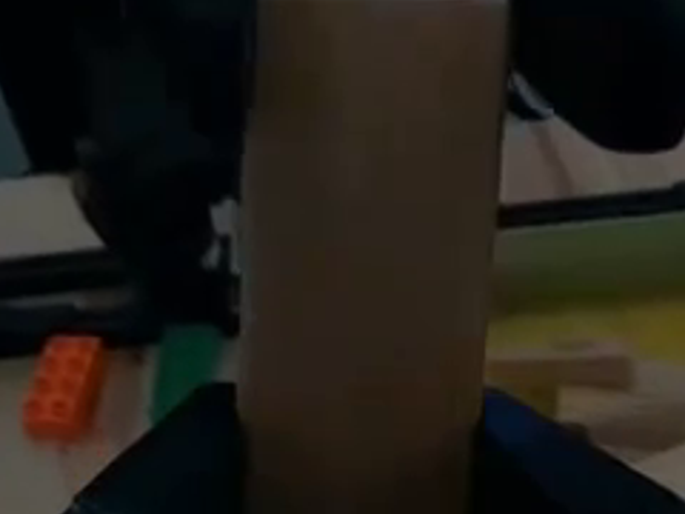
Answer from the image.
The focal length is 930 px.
(1) What's the depth to the surface at (418,227)?
Solution: 9.2 centimetres
(2) What's the depth to the tan wooden block at (363,258)?
Solution: 9.3 centimetres
(3) What's the depth to the surface at (398,264)?
Solution: 9.3 centimetres
(4) What's the depth to the surface at (469,366)?
Solution: 9.5 centimetres
